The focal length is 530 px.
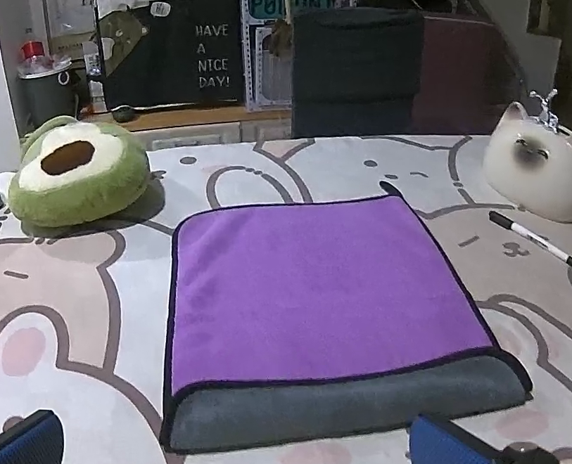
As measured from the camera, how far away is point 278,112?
228.9cm

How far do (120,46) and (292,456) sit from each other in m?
2.098

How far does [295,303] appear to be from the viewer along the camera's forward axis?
0.481 metres

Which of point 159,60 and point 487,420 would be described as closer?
point 487,420

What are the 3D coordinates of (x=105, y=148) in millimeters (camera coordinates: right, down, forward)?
(-205, -99, 577)

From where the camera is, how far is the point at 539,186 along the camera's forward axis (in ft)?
2.053

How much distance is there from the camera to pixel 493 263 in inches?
21.88

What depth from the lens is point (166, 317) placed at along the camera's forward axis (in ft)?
1.541

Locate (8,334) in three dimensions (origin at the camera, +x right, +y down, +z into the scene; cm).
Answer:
(-26.2, 9.2, 44.0)

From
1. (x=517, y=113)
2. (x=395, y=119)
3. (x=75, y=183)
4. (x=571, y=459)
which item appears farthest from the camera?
(x=395, y=119)

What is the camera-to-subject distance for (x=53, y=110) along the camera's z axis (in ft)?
7.006

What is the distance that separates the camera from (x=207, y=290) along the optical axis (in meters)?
0.491

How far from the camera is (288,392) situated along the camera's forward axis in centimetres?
38.2

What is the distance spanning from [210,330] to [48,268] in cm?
21.2

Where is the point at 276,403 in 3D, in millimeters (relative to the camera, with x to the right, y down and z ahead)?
(-6, 125, 372)

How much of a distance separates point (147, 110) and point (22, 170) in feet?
5.813

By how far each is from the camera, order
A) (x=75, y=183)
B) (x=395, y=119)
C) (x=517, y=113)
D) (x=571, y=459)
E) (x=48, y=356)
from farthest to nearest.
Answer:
1. (x=395, y=119)
2. (x=517, y=113)
3. (x=75, y=183)
4. (x=48, y=356)
5. (x=571, y=459)

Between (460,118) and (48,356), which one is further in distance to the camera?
(460,118)

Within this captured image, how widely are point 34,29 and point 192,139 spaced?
98.4 centimetres

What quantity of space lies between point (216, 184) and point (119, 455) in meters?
0.405

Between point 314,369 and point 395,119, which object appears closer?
point 314,369

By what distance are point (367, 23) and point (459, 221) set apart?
869 millimetres

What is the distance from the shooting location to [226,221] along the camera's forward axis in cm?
59.3
